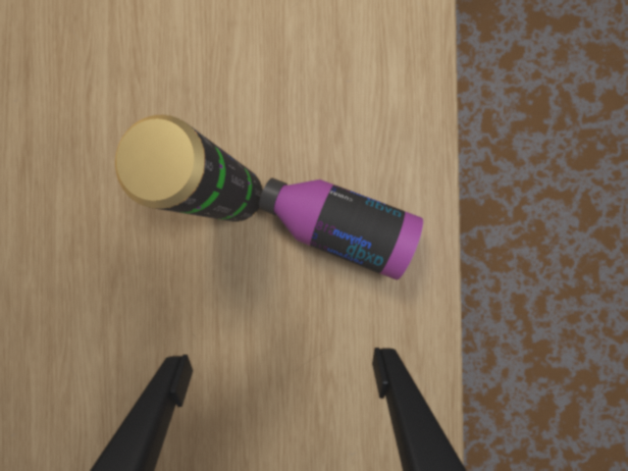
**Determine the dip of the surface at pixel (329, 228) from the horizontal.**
18°

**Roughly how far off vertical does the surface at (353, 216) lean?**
76°

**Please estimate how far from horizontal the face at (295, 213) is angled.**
34°

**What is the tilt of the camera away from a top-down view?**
6°

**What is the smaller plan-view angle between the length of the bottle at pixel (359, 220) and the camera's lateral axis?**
22°

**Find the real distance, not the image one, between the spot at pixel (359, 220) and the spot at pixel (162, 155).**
0.14 m

